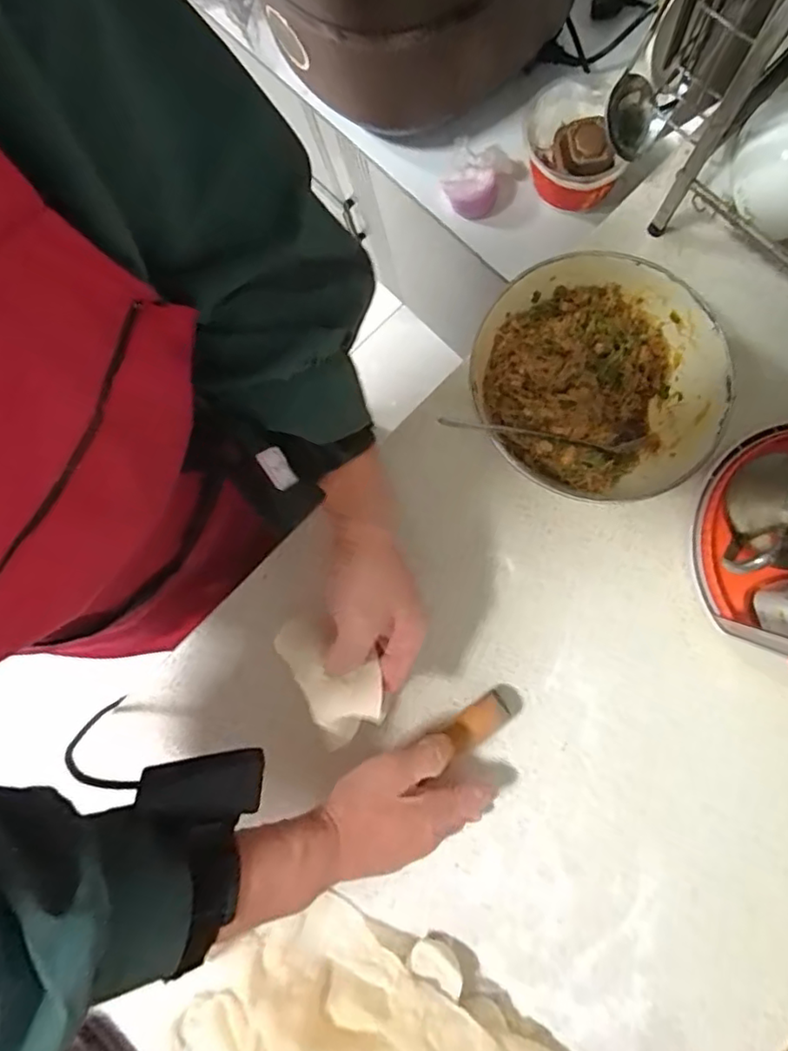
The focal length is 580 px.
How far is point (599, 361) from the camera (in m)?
0.451
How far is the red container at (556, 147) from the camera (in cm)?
60.6
